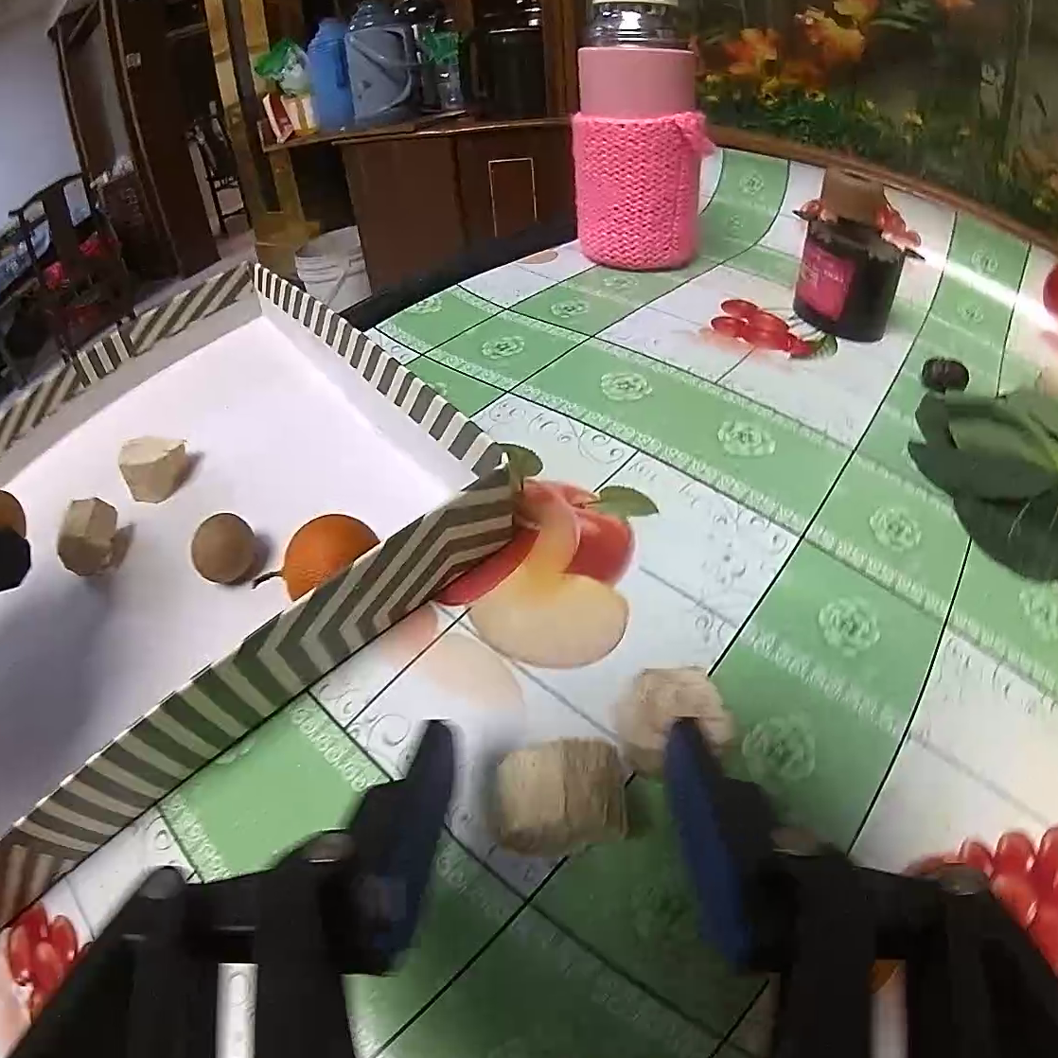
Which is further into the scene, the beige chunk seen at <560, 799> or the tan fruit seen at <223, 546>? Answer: the tan fruit
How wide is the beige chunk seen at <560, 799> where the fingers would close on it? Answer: 0.027 metres
